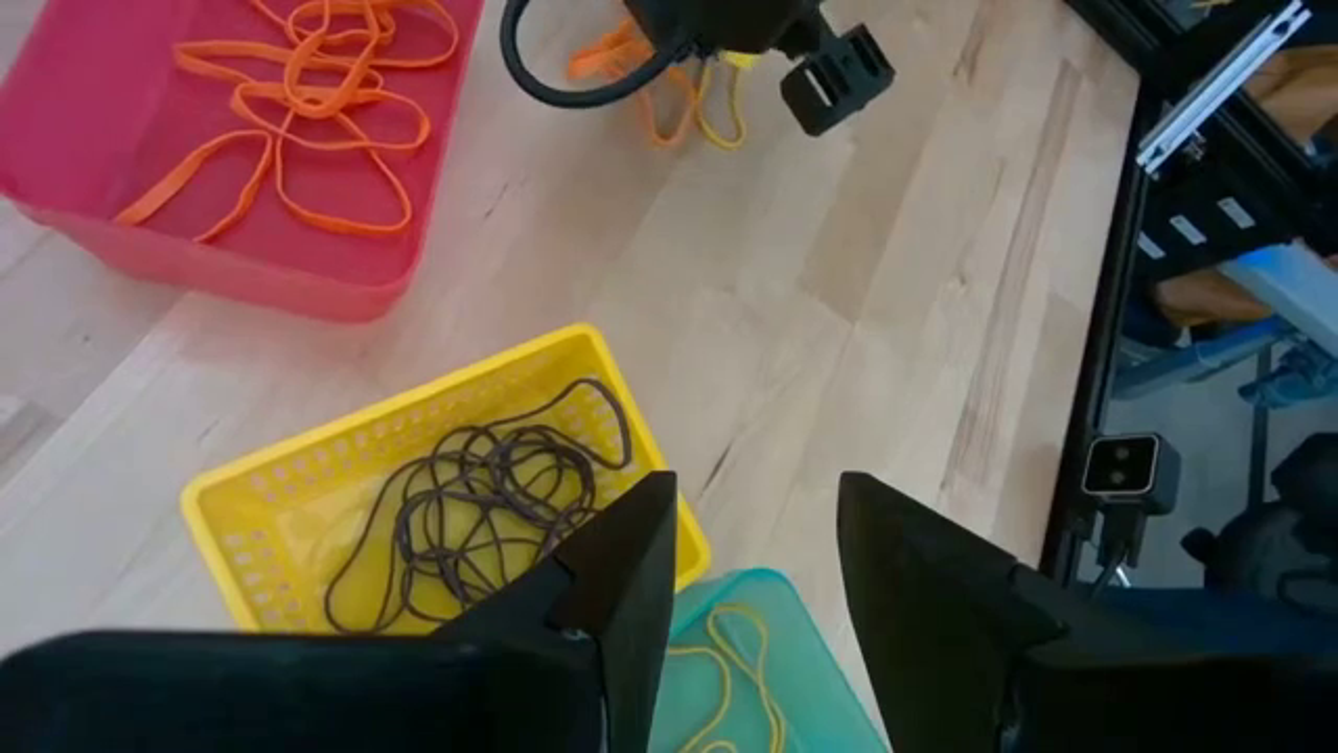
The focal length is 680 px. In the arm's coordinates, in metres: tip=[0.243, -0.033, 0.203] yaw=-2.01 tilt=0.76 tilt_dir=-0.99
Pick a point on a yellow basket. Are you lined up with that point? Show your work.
Yellow basket: at (277, 509)
Where the gripper would land if lowered vertically: (484, 552)
Error right in the picture ≈ -0.081 m
Error up in the picture ≈ 0.014 m
Picture right, in the arm's axes = (cos(yaw), sin(yaw)) = (cos(-2.01), sin(-2.01)) = (-0.425, -0.905)
Picture up, in the arm's axes = (-sin(yaw), cos(yaw)) = (0.905, -0.425)
Move = error right × picture right + error up × picture up = -0.081 × (-0.425, -0.905) + 0.014 × (0.905, -0.425) = (0.047, 0.067) m
Target = tip + move = (0.243, -0.033) + (0.047, 0.067) = (0.290, 0.034) m
Distance to move = √(0.047² + 0.067²) = 0.082 m
Lined up (within 0.02 m)? 0.082 ≥ 0.02, so no
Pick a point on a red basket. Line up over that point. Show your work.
Red basket: at (109, 113)
Where the gripper would land if lowered vertically: (484, 552)
Error right in the picture ≈ -0.156 m
Error up in the picture ≈ 0.159 m
Picture right, in the arm's axes = (cos(yaw), sin(yaw)) = (cos(-2.01), sin(-2.01)) = (-0.425, -0.905)
Picture up, in the arm's axes = (-sin(yaw), cos(yaw)) = (0.905, -0.425)
Move = error right × picture right + error up × picture up = -0.156 × (-0.425, -0.905) + 0.159 × (0.905, -0.425) = (0.210, 0.074) m
Target = tip + move = (0.243, -0.033) + (0.210, 0.074) = (0.453, 0.041) m
Distance to move = √(0.210² + 0.074²) = 0.223 m
Already lined up (within 0.02 m)? 0.223 ≥ 0.02, so no
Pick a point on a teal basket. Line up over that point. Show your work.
Teal basket: at (828, 722)
Where the gripper would land if lowered vertically: (484, 552)
Error right in the picture ≈ 0.152 m
Error up in the picture ≈ -0.075 m
Picture right, in the arm's axes = (cos(yaw), sin(yaw)) = (cos(-2.01), sin(-2.01)) = (-0.425, -0.905)
Picture up, in the arm's axes = (-sin(yaw), cos(yaw)) = (0.905, -0.425)
Move = error right × picture right + error up × picture up = 0.152 × (-0.425, -0.905) + (-0.075) × (0.905, -0.425) = (-0.132, -0.106) m
Target = tip + move = (0.243, -0.033) + (-0.132, -0.106) = (0.111, -0.139) m
Distance to move = √((-0.132)² + (-0.106)²) = 0.169 m
Already lined up (within 0.02 m)? 0.169 ≥ 0.02, so no
